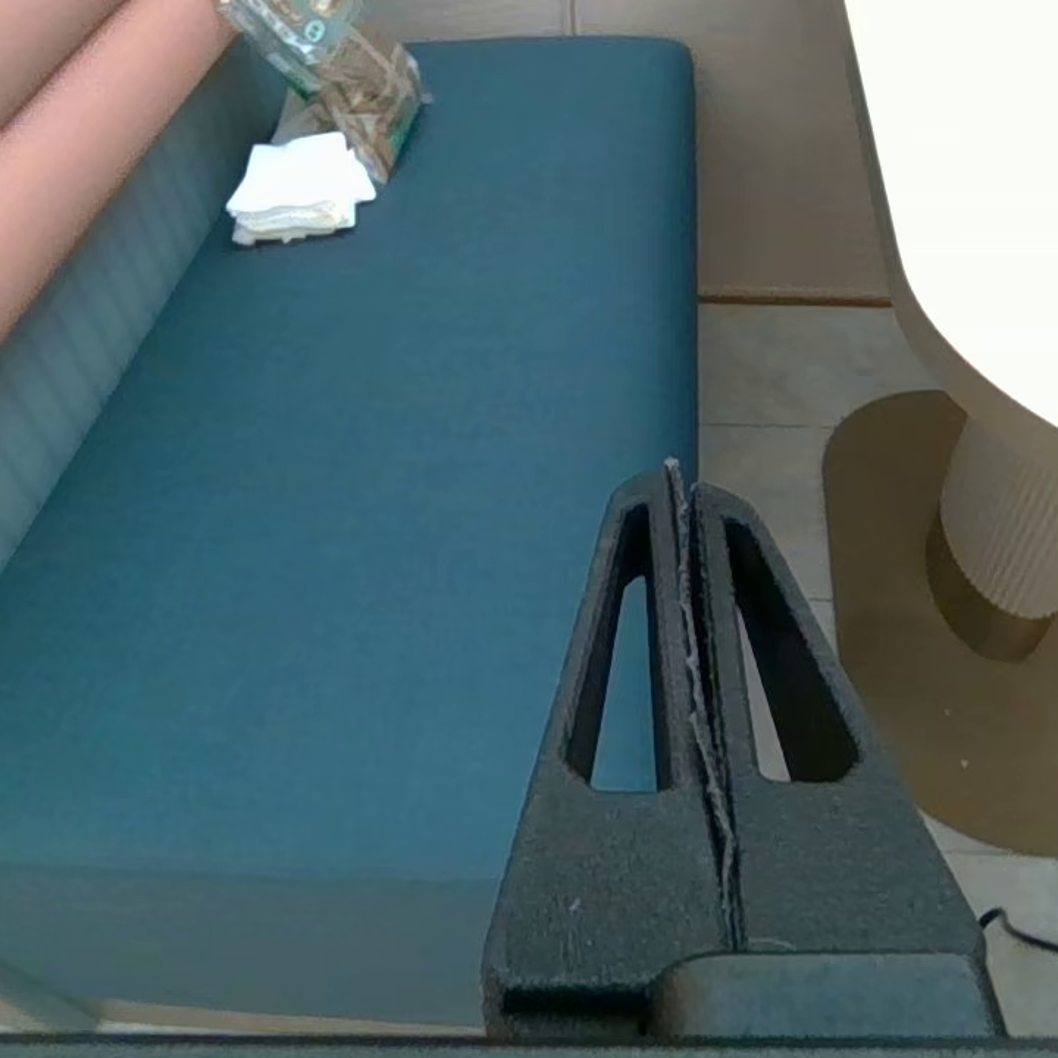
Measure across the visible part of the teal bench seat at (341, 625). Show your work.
Real size: about 127.4 cm
Edge pixels: (117, 999), (685, 51)
Apparent size = sqrt((685 - 117)^2 + (999 - 51)^2) = 1105 px
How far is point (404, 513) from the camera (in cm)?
74.5
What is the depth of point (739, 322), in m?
1.60
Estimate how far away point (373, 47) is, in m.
1.07
